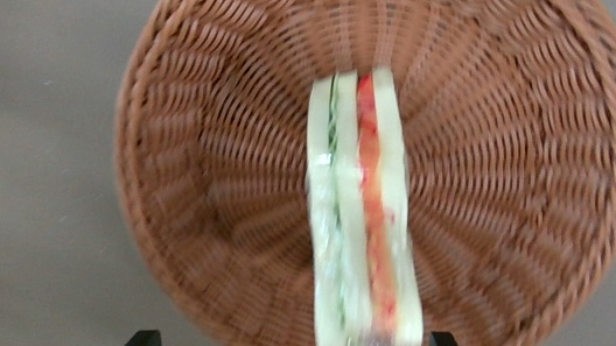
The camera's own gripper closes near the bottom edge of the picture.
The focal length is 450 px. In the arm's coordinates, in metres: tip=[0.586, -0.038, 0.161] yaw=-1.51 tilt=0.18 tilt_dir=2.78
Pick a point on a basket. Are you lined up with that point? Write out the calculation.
Basket: at (190, 141)
Where the gripper would land: (314, 263)
Gap right in the image ≈ -0.087 m
Gap up in the image ≈ 0.040 m
Image right, in the arm's axes = (cos(yaw), sin(yaw)) = (cos(-1.51), sin(-1.51)) = (0.061, -0.998)
Image up, in the arm's axes = (-sin(yaw), cos(yaw)) = (0.998, 0.061)
Move = gap right × image right + gap up × image up = -0.087 × (0.061, -0.998) + 0.040 × (0.998, 0.061) = (0.035, 0.089) m
Goal = tip + move = (0.586, -0.038) + (0.035, 0.089) = (0.621, 0.051) m
Distance to move = √(0.035² + 0.089²) = 0.096 m
Lined up (within 0.02 m)? 0.096 ≥ 0.02, so no
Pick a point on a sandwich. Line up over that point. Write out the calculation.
Sandwich: at (363, 224)
Where the gripper would land: (314, 263)
Gap right in the image ≈ 0.023 m
Gap up in the image ≈ 0.018 m
Image right, in the arm's axes = (cos(yaw), sin(yaw)) = (cos(-1.51), sin(-1.51)) = (0.061, -0.998)
Image up, in the arm's axes = (-sin(yaw), cos(yaw)) = (0.998, 0.061)
Move = gap right × image right + gap up × image up = 0.023 × (0.061, -0.998) + 0.018 × (0.998, 0.061) = (0.019, -0.022) m
Goal = tip + move = (0.586, -0.038) + (0.019, -0.022) = (0.605, -0.060) m
Distance to move = √(0.019² + (-0.022)²) = 0.029 m
Already lined up (within 0.02 m)? 0.029 ≥ 0.02, so no
